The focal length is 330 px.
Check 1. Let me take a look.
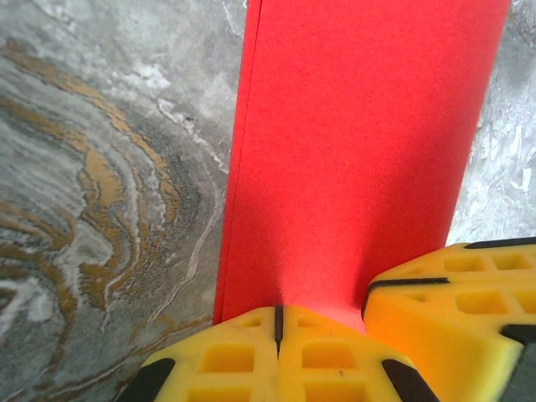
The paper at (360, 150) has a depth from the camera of 9.4 cm.
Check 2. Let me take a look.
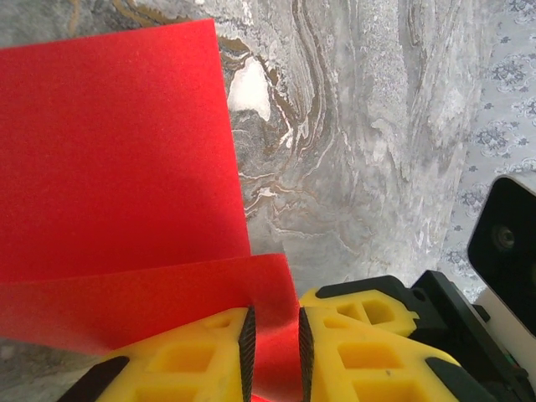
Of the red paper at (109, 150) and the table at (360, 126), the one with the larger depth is the table.
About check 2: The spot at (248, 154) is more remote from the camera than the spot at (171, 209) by 2.7 cm.
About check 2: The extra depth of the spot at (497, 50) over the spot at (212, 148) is 48.3 cm.
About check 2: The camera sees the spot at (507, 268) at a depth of 11.8 cm.
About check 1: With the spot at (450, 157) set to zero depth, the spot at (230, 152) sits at -4.9 cm.
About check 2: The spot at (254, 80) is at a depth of 10.5 cm.
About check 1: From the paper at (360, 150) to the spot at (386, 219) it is 2.7 cm.
